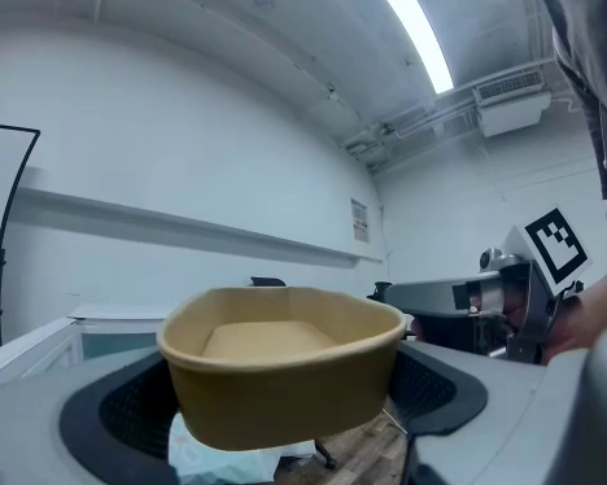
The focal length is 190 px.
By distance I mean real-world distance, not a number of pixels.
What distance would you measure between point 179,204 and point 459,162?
3.334 meters

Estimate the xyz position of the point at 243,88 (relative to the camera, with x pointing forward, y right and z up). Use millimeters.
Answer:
(1521, -536, 1447)

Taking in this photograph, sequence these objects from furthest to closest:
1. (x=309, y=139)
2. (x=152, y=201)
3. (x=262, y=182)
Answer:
(x=309, y=139) > (x=262, y=182) > (x=152, y=201)

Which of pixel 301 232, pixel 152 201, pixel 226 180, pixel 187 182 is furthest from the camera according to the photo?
pixel 301 232

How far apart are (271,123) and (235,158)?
2.146 ft

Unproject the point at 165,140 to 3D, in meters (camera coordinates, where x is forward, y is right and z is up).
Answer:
(0.984, -0.849, 0.652)

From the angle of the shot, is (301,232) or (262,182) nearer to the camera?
(262,182)

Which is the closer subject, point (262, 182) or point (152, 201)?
point (152, 201)

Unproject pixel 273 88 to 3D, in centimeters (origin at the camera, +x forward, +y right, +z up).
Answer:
(176.4, -29.4, 163.1)

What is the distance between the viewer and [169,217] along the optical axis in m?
0.999

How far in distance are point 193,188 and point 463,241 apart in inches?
119.48

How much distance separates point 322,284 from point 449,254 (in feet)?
5.994

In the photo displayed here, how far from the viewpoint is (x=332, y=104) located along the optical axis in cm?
201.7

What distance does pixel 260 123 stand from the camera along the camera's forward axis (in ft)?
5.248

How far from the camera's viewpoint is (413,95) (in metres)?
1.905

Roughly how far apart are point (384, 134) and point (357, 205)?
0.959m

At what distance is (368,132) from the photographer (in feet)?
7.637

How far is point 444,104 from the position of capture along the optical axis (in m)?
1.937

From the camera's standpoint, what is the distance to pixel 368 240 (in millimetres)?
2658

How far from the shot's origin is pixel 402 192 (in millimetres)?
2883

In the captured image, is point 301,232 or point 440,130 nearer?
point 301,232

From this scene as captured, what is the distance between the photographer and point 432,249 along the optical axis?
2502 millimetres

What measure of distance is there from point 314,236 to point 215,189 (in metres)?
0.975
